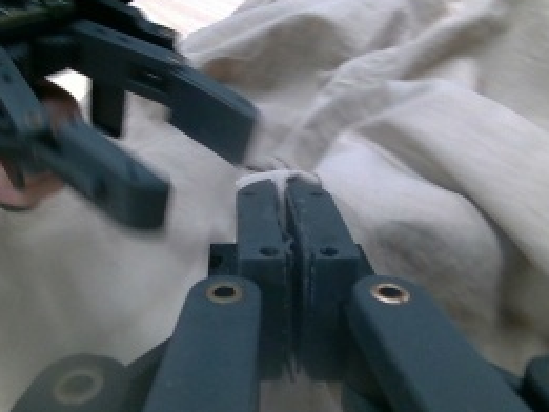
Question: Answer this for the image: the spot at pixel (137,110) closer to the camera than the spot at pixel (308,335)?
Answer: no

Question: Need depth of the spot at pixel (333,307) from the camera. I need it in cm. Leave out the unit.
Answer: 8

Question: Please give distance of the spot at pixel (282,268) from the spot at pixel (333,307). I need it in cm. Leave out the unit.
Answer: 1

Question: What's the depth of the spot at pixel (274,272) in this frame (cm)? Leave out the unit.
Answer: 8

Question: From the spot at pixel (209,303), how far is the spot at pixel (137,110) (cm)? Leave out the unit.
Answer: 31

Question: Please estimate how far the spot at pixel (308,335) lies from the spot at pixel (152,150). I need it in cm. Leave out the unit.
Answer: 26

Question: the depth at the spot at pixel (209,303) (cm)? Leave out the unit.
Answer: 7

